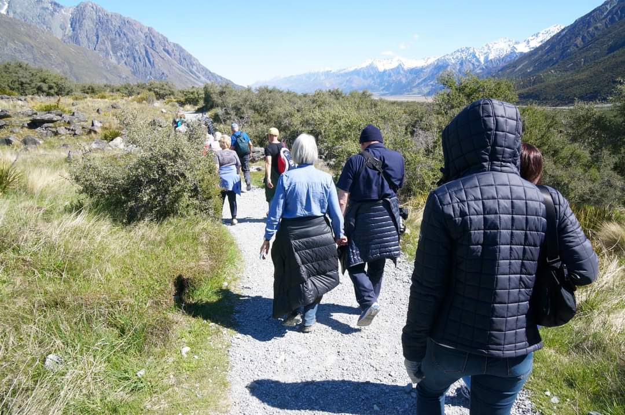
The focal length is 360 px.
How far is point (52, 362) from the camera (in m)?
2.744
